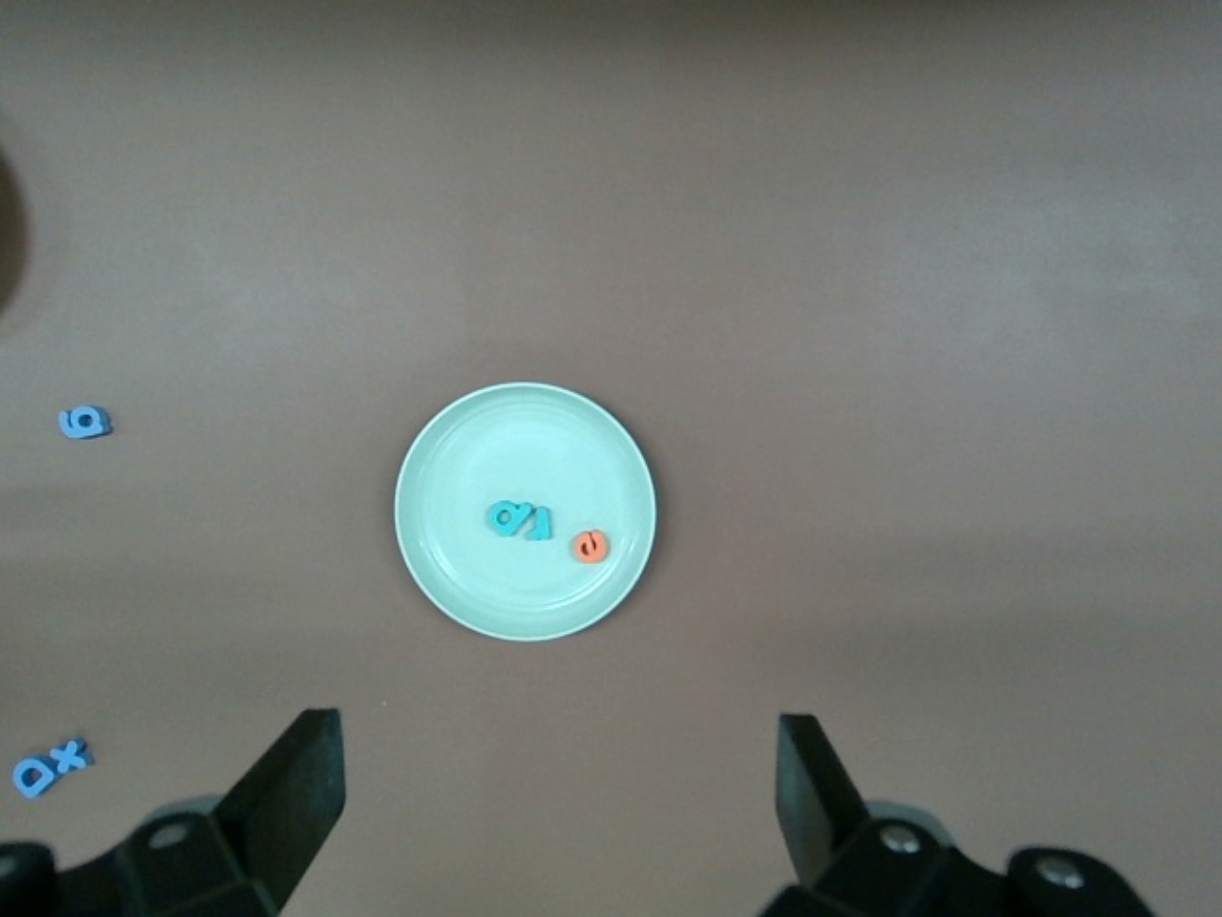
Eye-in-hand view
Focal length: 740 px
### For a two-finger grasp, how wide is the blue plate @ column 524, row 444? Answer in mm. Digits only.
199

